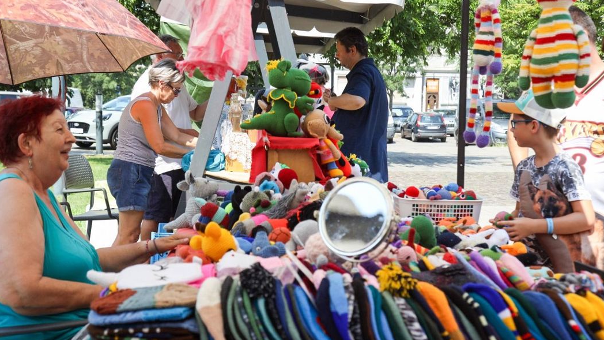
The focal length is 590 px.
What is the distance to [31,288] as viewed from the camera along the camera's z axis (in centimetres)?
189

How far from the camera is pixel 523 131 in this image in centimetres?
228

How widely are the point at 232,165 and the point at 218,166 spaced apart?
147 mm

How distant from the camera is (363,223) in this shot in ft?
4.62

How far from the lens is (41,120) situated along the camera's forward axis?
2.13 metres

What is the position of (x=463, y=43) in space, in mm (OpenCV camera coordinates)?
(956, -749, 3499)

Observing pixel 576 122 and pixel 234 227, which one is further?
pixel 576 122

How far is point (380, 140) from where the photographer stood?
4389 millimetres

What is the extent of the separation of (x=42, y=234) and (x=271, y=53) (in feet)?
19.9

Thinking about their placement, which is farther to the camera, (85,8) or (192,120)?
(192,120)

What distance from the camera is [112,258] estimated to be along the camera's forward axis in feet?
8.03

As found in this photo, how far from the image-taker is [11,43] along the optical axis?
449 centimetres

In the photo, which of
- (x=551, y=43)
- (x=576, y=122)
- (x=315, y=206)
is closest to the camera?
(x=551, y=43)

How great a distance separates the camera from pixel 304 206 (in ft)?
6.75

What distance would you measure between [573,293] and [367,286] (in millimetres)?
494

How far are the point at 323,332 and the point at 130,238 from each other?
3.36 m

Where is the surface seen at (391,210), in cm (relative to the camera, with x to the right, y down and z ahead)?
(21, 9, 135)

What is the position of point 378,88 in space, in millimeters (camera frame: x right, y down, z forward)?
(553, -589, 4269)

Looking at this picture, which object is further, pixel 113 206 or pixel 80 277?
pixel 113 206

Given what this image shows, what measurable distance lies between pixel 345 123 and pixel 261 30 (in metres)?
2.80

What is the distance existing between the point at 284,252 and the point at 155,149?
102 inches

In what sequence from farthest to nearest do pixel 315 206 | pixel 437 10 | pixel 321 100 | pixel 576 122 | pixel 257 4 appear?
1. pixel 437 10
2. pixel 257 4
3. pixel 321 100
4. pixel 576 122
5. pixel 315 206

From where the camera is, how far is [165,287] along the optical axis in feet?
4.35
